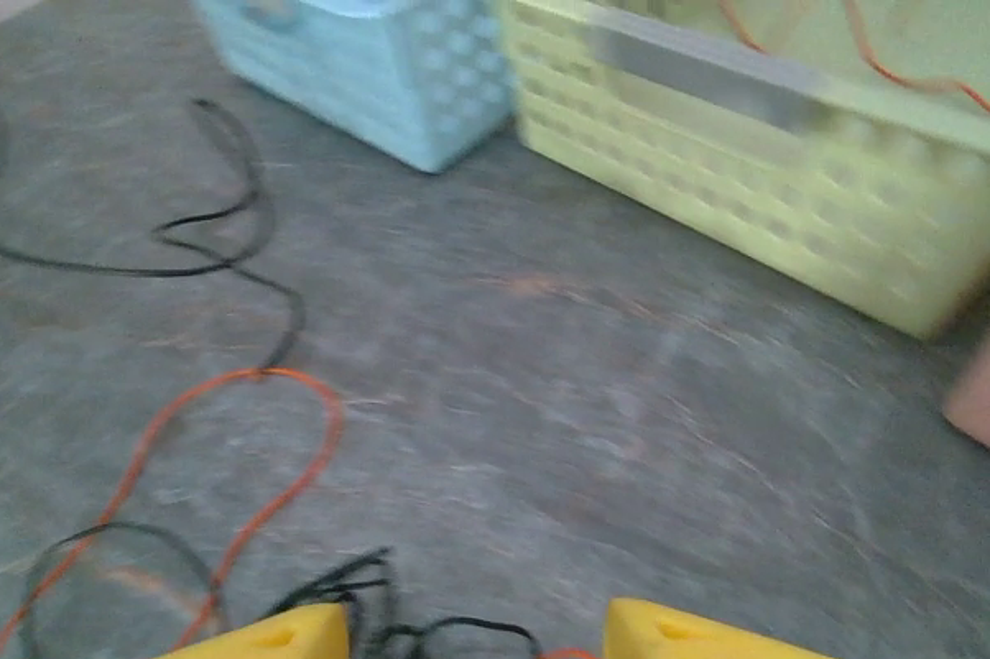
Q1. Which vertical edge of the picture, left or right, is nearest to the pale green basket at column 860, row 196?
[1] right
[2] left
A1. 1

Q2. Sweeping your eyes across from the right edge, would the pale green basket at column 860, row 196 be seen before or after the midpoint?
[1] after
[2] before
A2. 2

